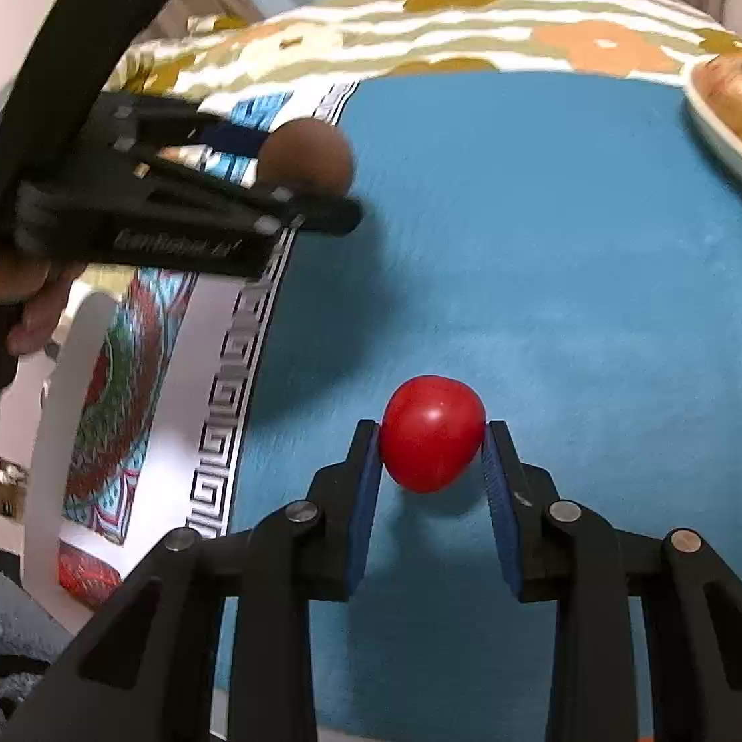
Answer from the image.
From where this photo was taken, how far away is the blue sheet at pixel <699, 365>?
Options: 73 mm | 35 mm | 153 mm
153 mm
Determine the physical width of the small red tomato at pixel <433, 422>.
29 mm
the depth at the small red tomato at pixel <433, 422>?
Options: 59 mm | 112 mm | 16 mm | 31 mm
112 mm
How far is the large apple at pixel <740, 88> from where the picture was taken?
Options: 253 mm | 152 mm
152 mm
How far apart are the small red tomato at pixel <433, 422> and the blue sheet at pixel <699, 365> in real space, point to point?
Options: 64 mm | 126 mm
126 mm
